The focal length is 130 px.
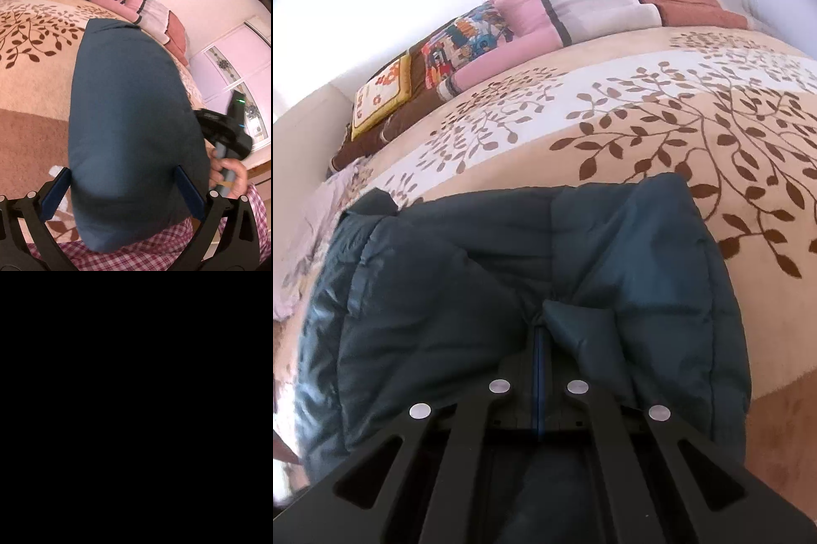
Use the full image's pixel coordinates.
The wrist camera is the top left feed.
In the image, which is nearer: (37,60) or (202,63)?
(37,60)

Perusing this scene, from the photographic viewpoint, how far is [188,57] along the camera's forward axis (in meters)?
1.24

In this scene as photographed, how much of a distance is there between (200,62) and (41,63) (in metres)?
2.21

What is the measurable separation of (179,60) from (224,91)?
909mm

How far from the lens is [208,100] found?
1582mm

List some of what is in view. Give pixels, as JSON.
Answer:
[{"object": "bed", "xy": [10, 129]}, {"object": "blue padded jacket", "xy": [131, 117]}]

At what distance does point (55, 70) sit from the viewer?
232mm

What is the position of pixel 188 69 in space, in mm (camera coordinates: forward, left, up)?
(1197, -613, 720)

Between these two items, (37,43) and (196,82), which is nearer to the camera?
(37,43)

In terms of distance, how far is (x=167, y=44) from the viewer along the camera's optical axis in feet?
2.90

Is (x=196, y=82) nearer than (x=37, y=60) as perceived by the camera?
No

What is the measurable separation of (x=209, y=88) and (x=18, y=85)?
2028 millimetres

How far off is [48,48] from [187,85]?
789 mm

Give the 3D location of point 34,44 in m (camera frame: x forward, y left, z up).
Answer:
(0.207, 0.282, 0.265)

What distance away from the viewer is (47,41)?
9.67 inches

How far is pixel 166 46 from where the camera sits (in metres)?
0.90

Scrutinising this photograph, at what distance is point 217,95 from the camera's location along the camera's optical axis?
57.97 inches

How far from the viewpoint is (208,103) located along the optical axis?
157.9 cm
